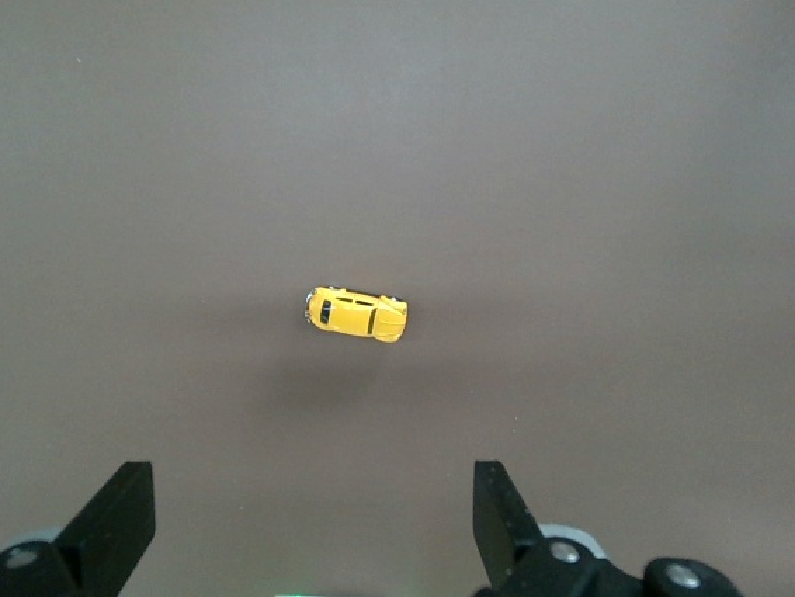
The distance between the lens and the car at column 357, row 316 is 57.4 cm.
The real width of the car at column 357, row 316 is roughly 4.5 cm.
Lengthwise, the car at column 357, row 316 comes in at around 10.8 cm.
